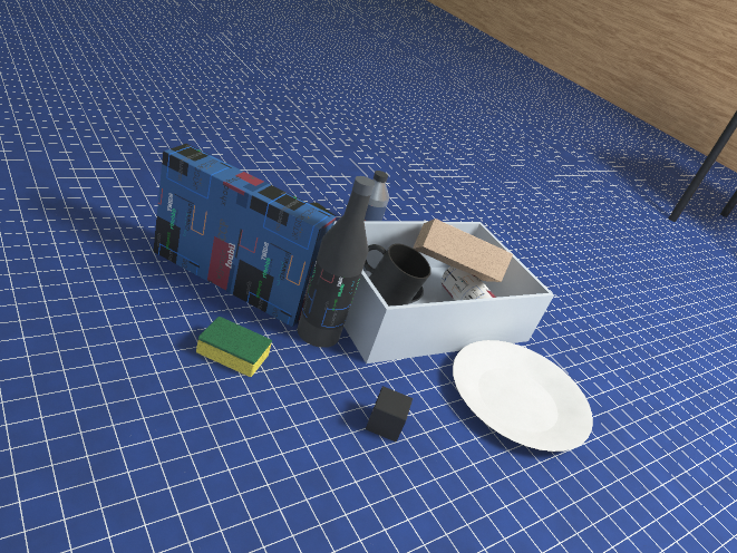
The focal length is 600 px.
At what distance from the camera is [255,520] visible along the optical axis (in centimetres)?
73.0

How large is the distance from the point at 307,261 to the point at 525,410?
0.453m

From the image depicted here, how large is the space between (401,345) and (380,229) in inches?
10.64

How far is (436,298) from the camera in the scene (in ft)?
4.052

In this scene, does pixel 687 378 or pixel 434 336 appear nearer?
pixel 434 336

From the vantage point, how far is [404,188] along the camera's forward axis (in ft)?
5.381

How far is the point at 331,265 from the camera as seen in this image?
0.928 metres

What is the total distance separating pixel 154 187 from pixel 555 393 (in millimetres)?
915

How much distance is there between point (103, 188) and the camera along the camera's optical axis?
4.023 feet

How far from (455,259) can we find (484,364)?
0.202 m

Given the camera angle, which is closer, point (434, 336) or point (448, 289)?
point (434, 336)

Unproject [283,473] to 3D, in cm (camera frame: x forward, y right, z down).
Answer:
(79.5, -11.2, 26.1)

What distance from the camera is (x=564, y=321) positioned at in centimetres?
130.7

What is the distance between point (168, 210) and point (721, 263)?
167.3cm

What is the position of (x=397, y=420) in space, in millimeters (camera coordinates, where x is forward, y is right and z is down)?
(869, 43, 210)

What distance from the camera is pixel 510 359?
1.120m

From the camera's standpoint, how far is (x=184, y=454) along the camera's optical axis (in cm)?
77.8

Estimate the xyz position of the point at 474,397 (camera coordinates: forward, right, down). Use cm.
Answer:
(100.6, 17.9, 20.4)

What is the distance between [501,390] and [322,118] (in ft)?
3.833

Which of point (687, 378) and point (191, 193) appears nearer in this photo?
point (191, 193)

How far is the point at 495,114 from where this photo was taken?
2524 mm
